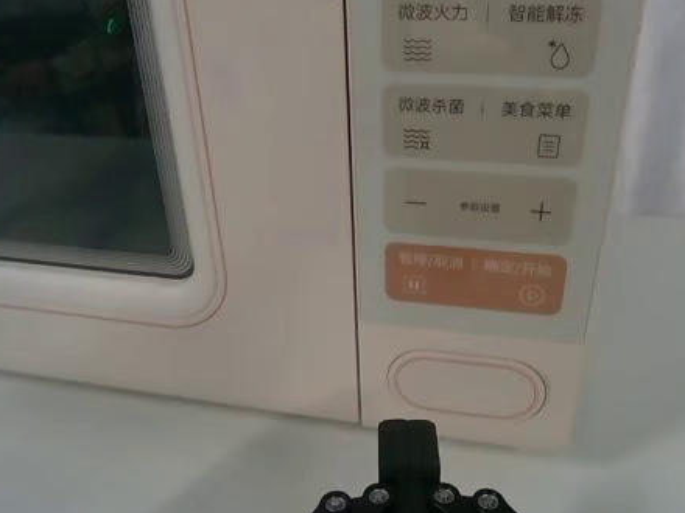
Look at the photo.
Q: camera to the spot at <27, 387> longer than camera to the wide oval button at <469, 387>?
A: yes
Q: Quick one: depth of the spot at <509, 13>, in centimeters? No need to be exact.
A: 16cm
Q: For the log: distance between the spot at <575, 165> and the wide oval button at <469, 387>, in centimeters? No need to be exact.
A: 9cm
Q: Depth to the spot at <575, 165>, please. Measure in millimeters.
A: 174mm
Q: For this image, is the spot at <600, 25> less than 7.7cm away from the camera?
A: no
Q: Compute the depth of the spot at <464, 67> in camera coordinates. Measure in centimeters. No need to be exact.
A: 17cm
